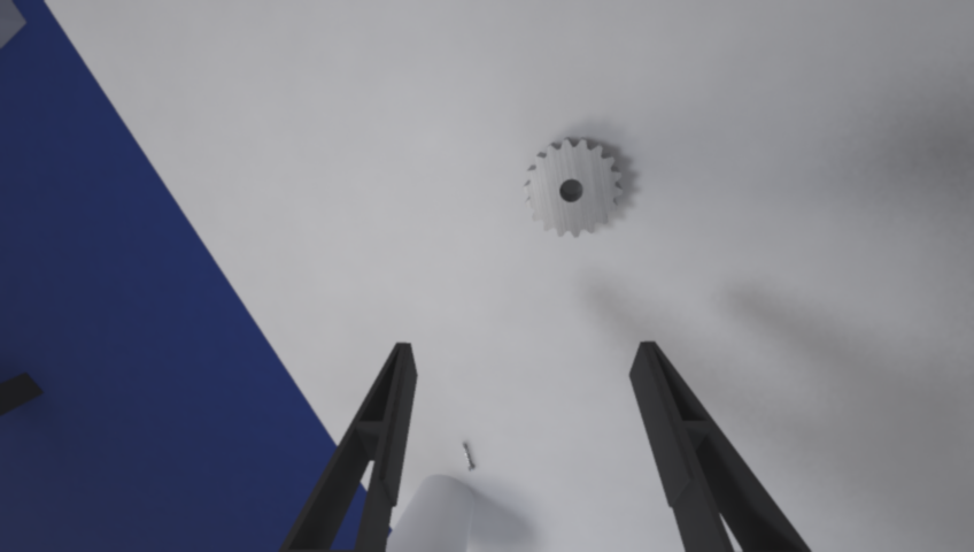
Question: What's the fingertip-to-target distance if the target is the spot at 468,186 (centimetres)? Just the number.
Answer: 12.9

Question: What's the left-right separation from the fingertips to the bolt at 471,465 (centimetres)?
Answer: left by 2.5

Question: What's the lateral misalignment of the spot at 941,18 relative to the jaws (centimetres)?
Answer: right by 17.3

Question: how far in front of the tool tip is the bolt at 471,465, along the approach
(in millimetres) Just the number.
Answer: 57

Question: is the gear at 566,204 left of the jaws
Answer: no

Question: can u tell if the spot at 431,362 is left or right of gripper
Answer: left

